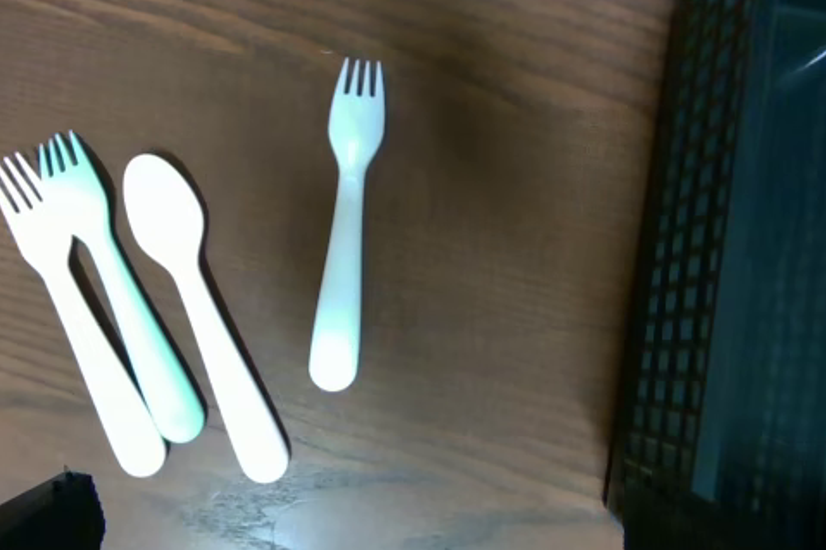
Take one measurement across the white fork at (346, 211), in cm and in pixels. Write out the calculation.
Physical size ≈ 15.8 cm
Opposite edges: (327, 390), (362, 66)
Size in pixels = √((362 − 327)² + (390 − 66)²) = 326 px
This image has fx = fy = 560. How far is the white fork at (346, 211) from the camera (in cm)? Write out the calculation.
Depth = focal length × physical size ÷ size in pixels = 560 × 15.8 ÷ 326 = 27.1 cm
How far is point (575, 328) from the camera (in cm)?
26.5
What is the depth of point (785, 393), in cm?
26.0
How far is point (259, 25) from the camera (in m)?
0.277
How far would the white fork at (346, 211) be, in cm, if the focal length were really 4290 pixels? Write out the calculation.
Depth = focal length × physical size ÷ size in pixels = 4290 × 15.8 ÷ 326 = 207.9 cm
